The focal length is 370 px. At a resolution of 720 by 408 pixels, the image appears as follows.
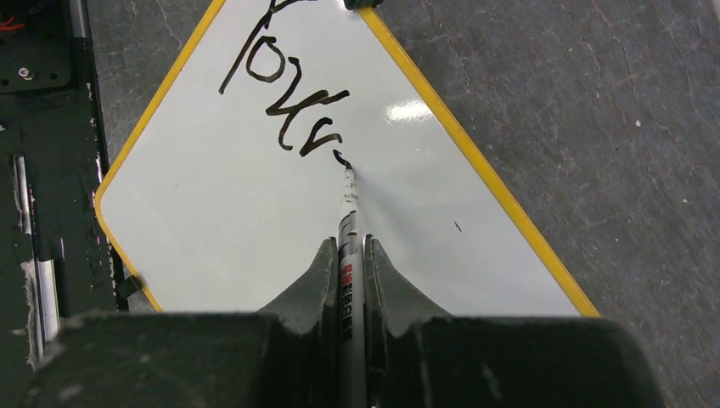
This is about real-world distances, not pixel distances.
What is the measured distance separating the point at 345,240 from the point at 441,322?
10.1 cm

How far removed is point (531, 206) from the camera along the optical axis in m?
0.378

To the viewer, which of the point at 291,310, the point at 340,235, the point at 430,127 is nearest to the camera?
the point at 291,310

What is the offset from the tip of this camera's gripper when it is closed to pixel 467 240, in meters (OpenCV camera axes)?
(0.052, 0.000, 0.021)

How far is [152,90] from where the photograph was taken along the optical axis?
0.353 metres

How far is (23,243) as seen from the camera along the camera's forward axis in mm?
317

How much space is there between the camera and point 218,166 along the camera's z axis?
0.743 feet

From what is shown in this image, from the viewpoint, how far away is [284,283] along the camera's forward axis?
0.225 meters

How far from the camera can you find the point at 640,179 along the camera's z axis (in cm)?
39.7

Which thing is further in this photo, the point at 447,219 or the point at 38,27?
the point at 38,27

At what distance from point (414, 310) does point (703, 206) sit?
0.491 m

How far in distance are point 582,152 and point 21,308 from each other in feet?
1.824

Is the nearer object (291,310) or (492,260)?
(291,310)

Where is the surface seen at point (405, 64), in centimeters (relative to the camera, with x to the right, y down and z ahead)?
(2.1, -6.3, 16.4)

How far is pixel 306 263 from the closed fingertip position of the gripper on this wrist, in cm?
7.1

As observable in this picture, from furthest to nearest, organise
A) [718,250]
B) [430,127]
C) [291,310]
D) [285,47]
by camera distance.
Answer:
[718,250], [285,47], [430,127], [291,310]

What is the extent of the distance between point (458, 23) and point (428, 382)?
0.440 m

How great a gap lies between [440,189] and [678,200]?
38.9cm

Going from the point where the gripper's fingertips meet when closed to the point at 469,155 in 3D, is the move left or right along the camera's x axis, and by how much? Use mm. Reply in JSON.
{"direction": "right", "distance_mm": 51}

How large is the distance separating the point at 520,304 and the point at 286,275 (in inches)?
5.14

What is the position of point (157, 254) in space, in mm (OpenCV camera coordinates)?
(-154, 38, 280)

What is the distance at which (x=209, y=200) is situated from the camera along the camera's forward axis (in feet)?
0.779

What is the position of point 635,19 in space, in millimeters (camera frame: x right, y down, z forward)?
(326, -218, 428)

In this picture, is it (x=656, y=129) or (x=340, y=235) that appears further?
(x=656, y=129)

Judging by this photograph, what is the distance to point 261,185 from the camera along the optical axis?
0.214 metres

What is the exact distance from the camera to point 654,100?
0.414 metres

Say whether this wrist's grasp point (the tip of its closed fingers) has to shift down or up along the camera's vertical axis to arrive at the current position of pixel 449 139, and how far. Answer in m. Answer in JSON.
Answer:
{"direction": "up", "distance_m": 0.046}
